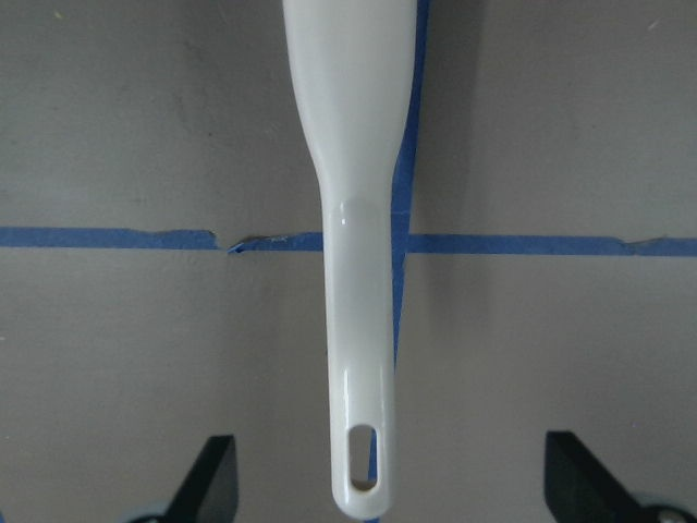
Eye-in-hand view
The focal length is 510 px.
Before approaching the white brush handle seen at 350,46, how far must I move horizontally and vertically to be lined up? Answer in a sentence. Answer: The planar move that aligns the end effector with the white brush handle seen at 350,46 is 1cm to the left and 12cm up.
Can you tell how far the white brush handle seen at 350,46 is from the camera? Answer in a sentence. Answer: In this image, the depth of the white brush handle seen at 350,46 is roughly 15cm.
